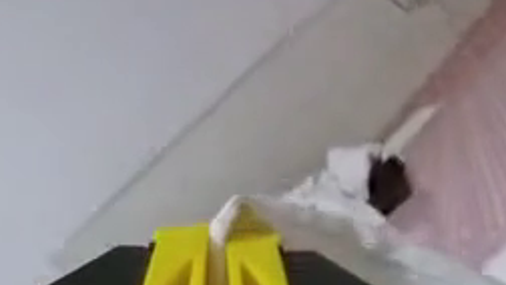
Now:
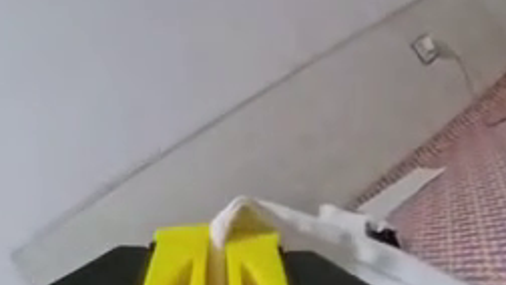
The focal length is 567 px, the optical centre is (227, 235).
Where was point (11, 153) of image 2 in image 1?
[33, 168]
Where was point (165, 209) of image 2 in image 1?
[176, 198]
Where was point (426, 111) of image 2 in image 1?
[419, 55]
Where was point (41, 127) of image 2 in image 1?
[57, 139]
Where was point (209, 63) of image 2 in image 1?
[202, 50]
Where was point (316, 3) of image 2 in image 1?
out of view
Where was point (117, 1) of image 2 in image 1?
[106, 11]
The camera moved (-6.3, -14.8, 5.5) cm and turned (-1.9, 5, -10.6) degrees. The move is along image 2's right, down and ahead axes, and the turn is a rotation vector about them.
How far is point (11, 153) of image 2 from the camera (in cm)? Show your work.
Same point in image 1: (33, 168)
Lens distortion: too large to triangulate
Estimated depth ≈ 161.1 cm
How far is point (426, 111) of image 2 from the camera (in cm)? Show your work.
Same point in image 1: (419, 55)
Lens distortion: too large to triangulate
Estimated depth ≈ 186.6 cm
